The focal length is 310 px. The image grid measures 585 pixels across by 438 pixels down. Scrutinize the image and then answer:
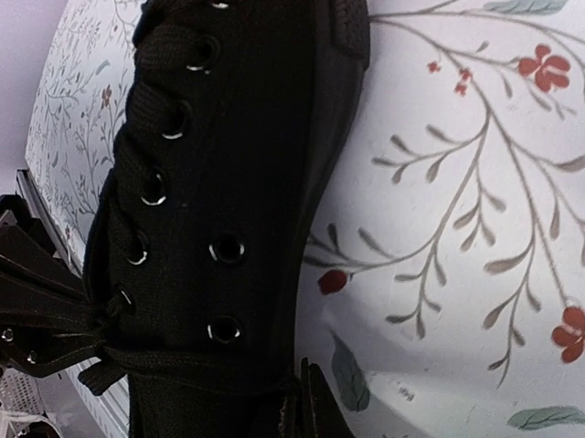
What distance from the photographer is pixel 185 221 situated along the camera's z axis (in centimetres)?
6.8

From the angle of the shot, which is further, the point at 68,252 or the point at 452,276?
the point at 68,252

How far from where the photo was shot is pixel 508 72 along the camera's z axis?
0.216 feet

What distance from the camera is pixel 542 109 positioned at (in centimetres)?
6.2

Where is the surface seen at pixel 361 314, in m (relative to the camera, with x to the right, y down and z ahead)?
(0.021, 0.030, 0.091)

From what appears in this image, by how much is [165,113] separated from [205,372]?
6.3 centimetres

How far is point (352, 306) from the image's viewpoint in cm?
9.3

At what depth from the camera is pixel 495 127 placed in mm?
69

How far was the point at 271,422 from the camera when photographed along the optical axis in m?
0.062

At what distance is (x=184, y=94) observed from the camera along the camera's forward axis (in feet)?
0.216

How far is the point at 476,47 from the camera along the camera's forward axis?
70 mm

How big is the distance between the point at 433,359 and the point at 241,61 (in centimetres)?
9.5

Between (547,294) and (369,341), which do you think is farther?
(369,341)

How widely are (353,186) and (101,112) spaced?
197 mm

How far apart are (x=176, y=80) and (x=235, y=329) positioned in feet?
0.204

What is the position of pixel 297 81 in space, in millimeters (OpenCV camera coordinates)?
(1, -33, 71)

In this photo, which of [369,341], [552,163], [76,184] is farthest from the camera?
[76,184]
